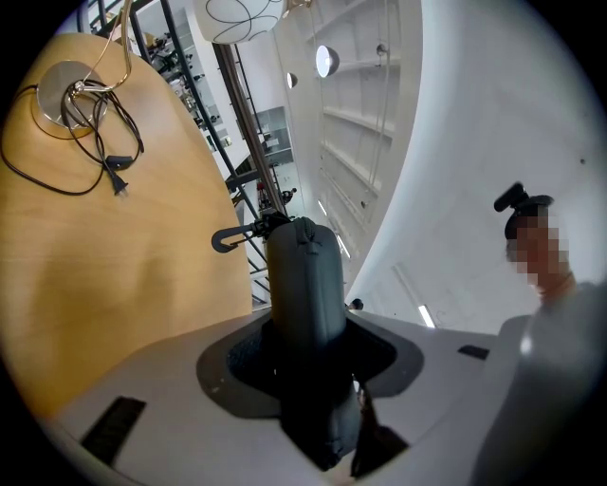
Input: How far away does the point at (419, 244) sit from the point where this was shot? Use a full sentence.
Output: The camera is separated from the point at (419, 244) by 2.58 m.
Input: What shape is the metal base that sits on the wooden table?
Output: The metal base is round and flat, like a disc.
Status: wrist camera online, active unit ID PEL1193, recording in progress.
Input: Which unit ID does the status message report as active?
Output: The active unit ID is PEL1193.
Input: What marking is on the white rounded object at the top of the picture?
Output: Thin dark curved lines
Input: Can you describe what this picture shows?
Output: A fisheye view from a gripper shows a dark zippered case with a clip near the gripper, a wooden table with a black cord on it, and a person with a blurred face off to the right.
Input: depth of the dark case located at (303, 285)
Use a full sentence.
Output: Seen from the camera, the dark case located at (303, 285) lies at a depth of 0.07 m.
